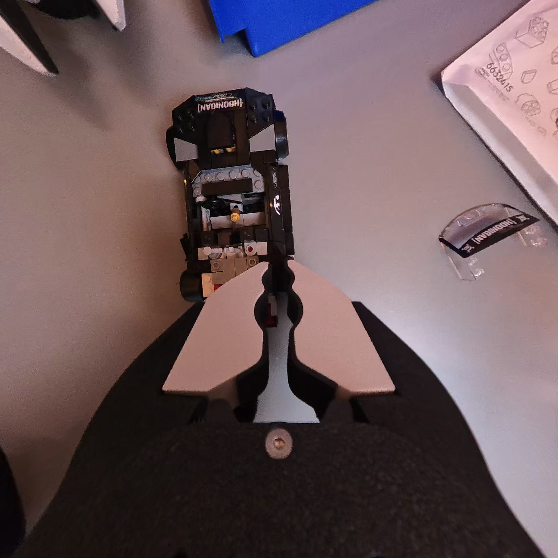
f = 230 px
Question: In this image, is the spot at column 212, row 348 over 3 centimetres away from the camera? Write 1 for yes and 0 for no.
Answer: 1

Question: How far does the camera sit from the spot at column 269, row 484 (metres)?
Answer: 0.044 metres.

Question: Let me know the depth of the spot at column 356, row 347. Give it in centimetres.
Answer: 7.6 centimetres.

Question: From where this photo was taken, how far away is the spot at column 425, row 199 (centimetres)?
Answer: 16.4 centimetres.

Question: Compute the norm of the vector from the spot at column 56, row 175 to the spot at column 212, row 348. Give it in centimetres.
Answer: 22.1 centimetres.

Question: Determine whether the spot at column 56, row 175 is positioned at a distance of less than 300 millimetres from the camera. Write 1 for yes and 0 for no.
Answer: 1

